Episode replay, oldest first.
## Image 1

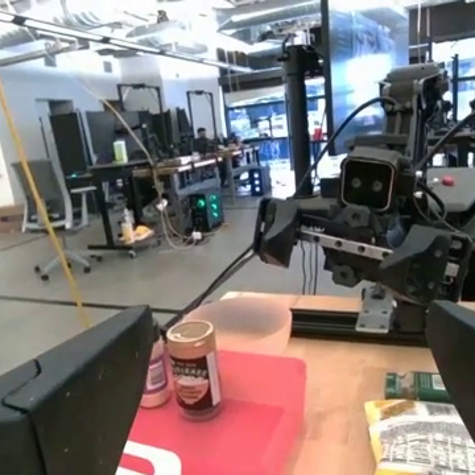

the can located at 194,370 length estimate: 11.7 cm
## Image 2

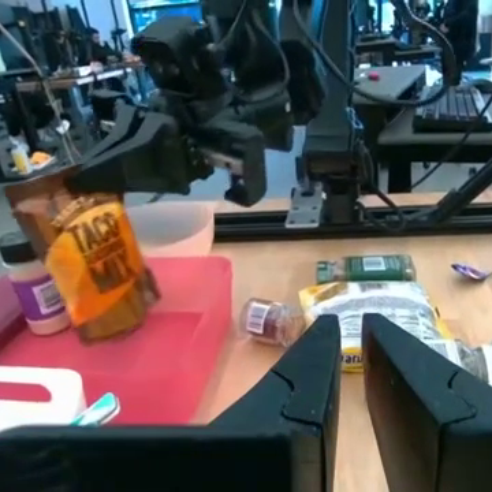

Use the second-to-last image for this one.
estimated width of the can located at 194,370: 5.6 cm
